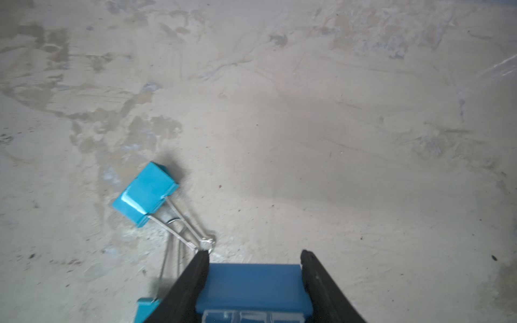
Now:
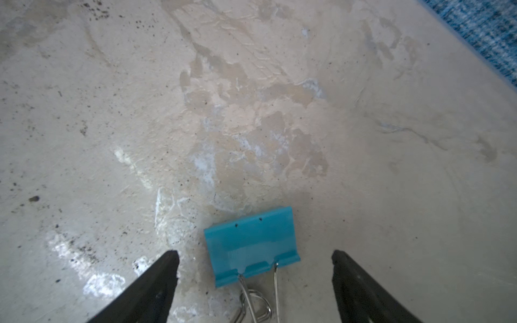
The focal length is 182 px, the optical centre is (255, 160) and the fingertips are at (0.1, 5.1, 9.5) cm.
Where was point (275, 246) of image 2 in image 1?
[157, 188]
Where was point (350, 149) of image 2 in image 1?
[190, 105]
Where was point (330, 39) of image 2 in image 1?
[144, 51]
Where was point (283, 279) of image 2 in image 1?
[186, 202]
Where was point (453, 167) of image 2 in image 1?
[261, 67]
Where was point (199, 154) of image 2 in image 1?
[104, 172]
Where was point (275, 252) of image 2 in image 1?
[161, 191]
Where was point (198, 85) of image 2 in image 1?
[82, 136]
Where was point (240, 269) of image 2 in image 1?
[147, 211]
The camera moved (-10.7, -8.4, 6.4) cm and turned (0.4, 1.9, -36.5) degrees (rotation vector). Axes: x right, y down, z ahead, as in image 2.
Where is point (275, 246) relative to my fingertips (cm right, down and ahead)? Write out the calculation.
Match in image 1: (157, 188)
Lens distortion: small
With the camera's turn undone = (157, 188) rotated by (-0.4, -1.9, 36.5) degrees = (152, 123)
Shift in x = 152 - 275 = -123 px
Pixels from centre = 152 - 255 = -103 px
Depth = (focal length * move right - pixels from centre * move ahead) / shift = (182 * (-10.7) - (-103) * 6.4) / (-123) = (-1947.4 - (-659.2)) / (-123) = -1288.2 / (-123) = 10.5 cm
Right of the camera ~ 1.1 cm
Down from the camera ~ 4.7 cm
Offset = (right, down, depth) - fingertips = (1.1, 4.7, 10.5) - (0.1, 5.1, 9.5) = (1.0, -0.4, 1.0) cm
Would the fingertips close on that exact spot? maybe
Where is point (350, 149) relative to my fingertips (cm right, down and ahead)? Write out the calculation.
Match in image 1: (190, 105)
Lens distortion: small
With the camera's turn undone = (190, 105) rotated by (-0.4, -1.9, 36.5) degrees = (229, 76)
Shift in x = 229 - 350 = -121 px
Pixels from centre = 229 - 255 = -26 px
Depth = (focal length * move right - pixels from centre * move ahead) / shift = (182 * (-10.7) - (-26) * 6.4) / (-121) = (-1947.4 - (-166.4)) / (-121) = -1781 / (-121) = 14.7 cm
Right of the camera ~ 7.8 cm
Down from the camera ~ -0.8 cm
Offset = (right, down, depth) - fingertips = (7.8, -0.8, 14.7) - (0.1, 5.1, 9.5) = (7.7, -5.9, 5.2) cm
Would the fingertips close on that exact spot? no
